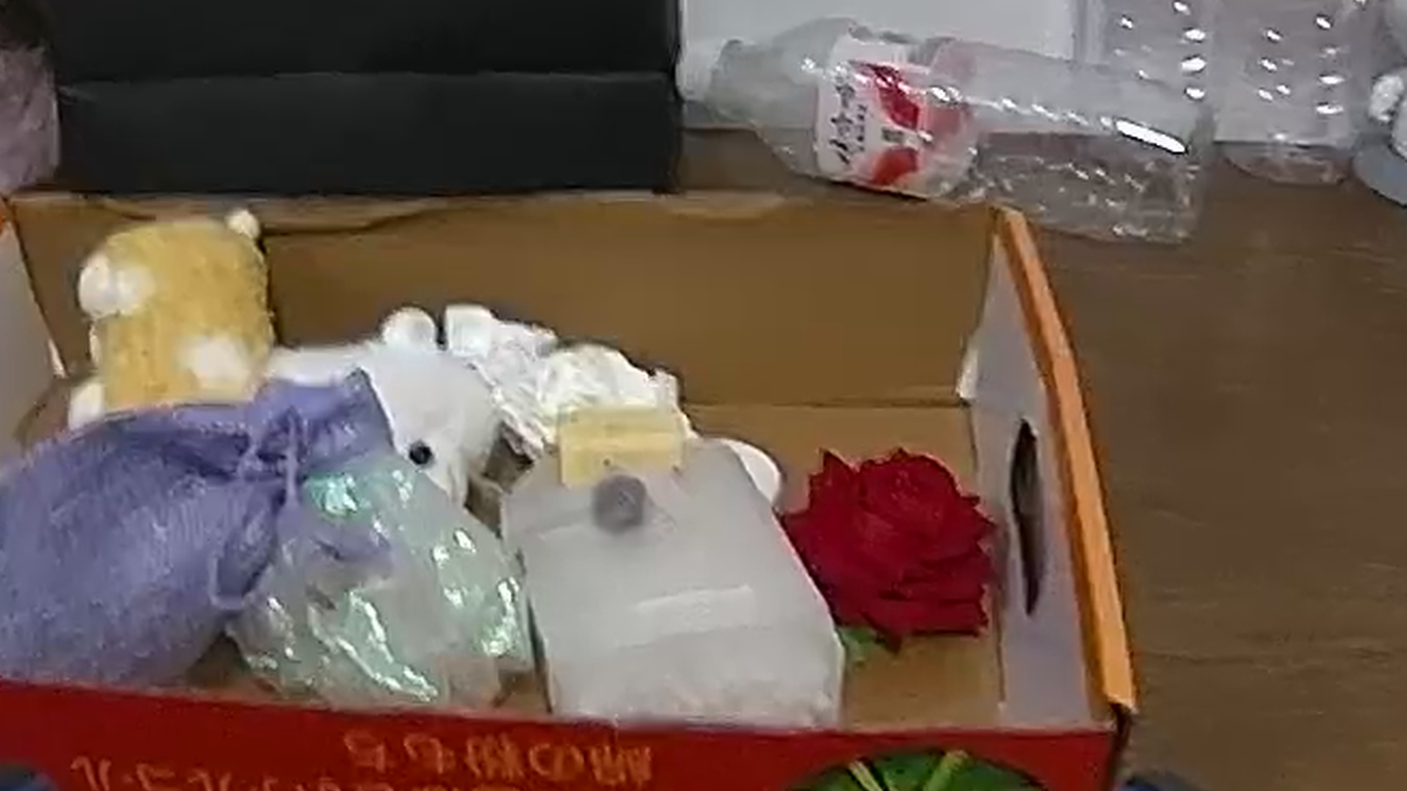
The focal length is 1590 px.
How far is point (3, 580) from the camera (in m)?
0.314
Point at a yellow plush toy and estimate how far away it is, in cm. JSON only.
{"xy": [174, 319], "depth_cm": 43.6}
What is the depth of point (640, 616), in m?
0.350
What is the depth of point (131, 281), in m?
0.445
